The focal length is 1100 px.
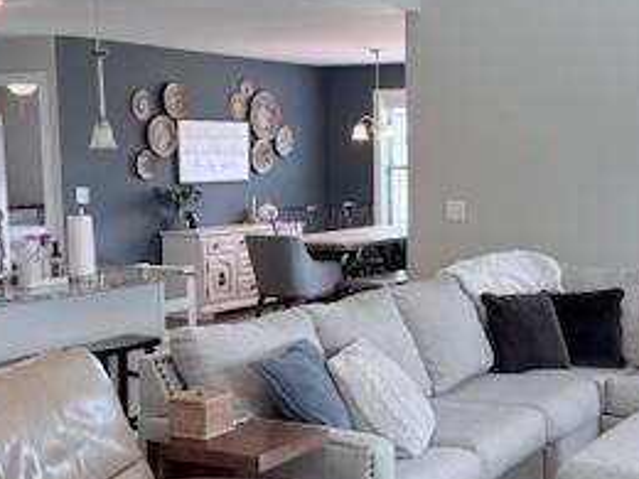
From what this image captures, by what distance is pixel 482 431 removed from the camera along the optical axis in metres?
3.97

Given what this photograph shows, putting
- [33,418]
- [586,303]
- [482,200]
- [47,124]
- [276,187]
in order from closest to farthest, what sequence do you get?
1. [33,418]
2. [586,303]
3. [482,200]
4. [47,124]
5. [276,187]

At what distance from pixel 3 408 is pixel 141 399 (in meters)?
0.94

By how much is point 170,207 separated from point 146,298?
4.94 metres

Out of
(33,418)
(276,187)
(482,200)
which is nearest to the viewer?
(33,418)

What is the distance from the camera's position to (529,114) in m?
6.56

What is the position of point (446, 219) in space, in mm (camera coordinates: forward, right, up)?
(6948, 811, 125)

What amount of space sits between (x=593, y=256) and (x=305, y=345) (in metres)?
3.07

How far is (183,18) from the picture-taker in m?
7.84

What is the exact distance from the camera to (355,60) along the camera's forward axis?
11642mm

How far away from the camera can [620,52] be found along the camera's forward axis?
622 cm

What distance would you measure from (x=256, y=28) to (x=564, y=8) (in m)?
2.78

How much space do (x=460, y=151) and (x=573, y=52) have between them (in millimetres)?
941

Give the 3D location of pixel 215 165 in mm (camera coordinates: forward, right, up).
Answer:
(11084, -1013, 724)

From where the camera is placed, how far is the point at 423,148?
22.9 ft

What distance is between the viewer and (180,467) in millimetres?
3224

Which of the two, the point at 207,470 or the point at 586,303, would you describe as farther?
the point at 586,303

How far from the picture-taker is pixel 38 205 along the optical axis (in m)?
9.67

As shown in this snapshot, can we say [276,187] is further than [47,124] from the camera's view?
Yes

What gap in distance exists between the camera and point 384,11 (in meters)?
7.08

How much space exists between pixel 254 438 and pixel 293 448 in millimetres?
136

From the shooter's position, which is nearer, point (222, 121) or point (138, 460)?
point (138, 460)

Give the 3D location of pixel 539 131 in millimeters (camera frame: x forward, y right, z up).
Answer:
(6533, 1328, 652)
